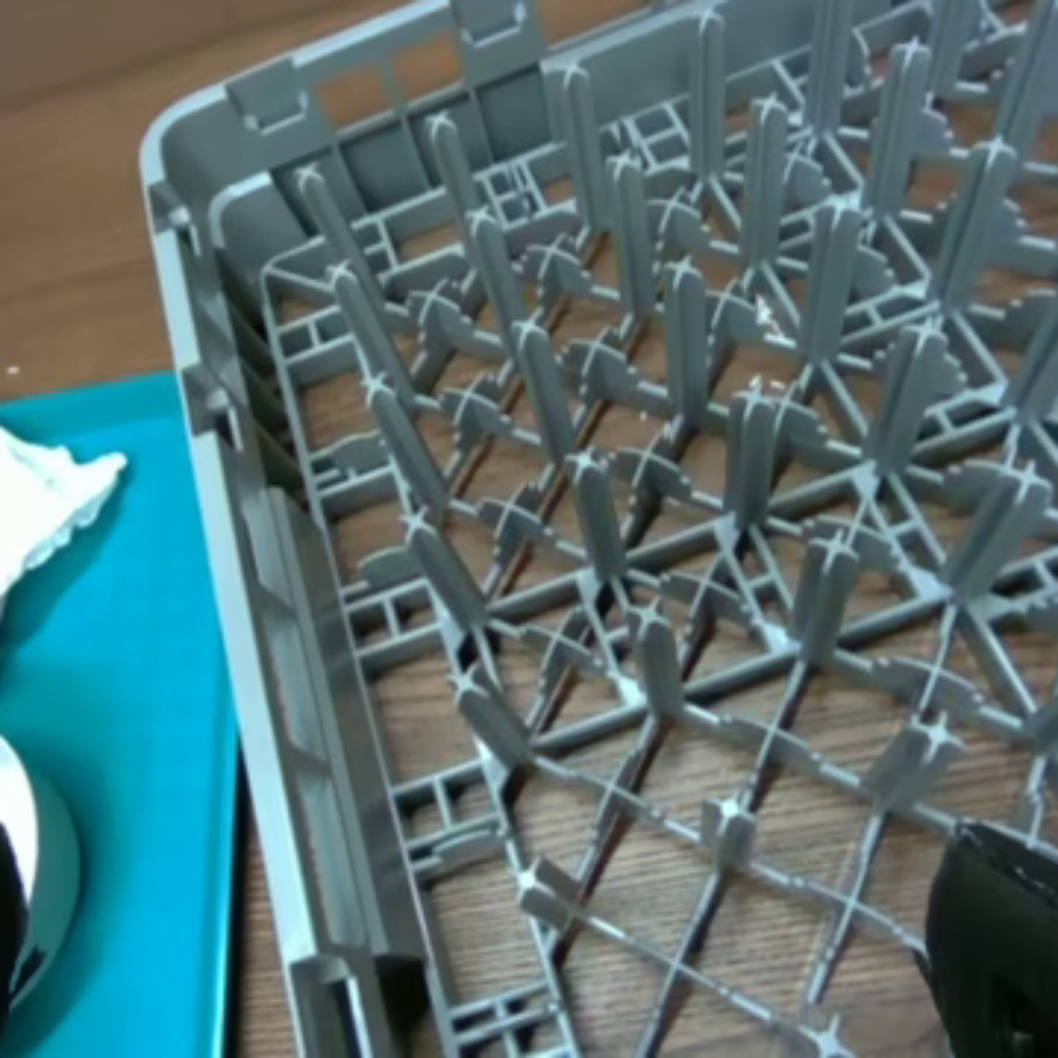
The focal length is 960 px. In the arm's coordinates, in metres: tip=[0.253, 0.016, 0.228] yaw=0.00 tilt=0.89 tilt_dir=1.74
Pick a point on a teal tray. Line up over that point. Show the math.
Teal tray: at (104, 689)
Spot straight below the gripper: (621, 948)
Offset right in the picture ≈ -0.201 m
Offset up in the picture ≈ 0.096 m
Picture right, in the arm's axes = (cos(yaw), sin(yaw)) = (cos(0.00), sin(0.00)) = (1.000, 0.000)
Picture up, in the arm's axes = (-sin(yaw), cos(yaw)) = (0.000, 1.000)
Move = offset right × picture right + offset up × picture up = -0.201 × (1.000, 0.000) + 0.096 × (0.000, 1.000) = (-0.201, 0.096) m
New position = tip + move = (0.253, 0.016) + (-0.201, 0.096) = (0.052, 0.112) m
Distance to move = √((-0.201)² + 0.096²) = 0.223 m
Lined up to begin with (within 0.02 m)? 0.223 ≥ 0.02, so no
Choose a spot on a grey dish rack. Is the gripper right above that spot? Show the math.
Grey dish rack: at (794, 351)
Spot straight below the gripper: (621, 948)
Offset right in the picture ≈ 0.080 m
Offset up in the picture ≈ 0.210 m
Picture right, in the arm's axes = (cos(yaw), sin(yaw)) = (cos(0.00), sin(0.00)) = (1.000, 0.000)
Picture up, in the arm's axes = (-sin(yaw), cos(yaw)) = (0.000, 1.000)
Move = offset right × picture right + offset up × picture up = 0.080 × (1.000, 0.000) + 0.210 × (0.000, 1.000) = (0.080, 0.210) m
New position = tip + move = (0.253, 0.016) + (0.080, 0.210) = (0.333, 0.226) m
Distance to move = √(0.080² + 0.210²) = 0.225 m
Lined up (within 0.02 m)? 0.225 ≥ 0.02, so no
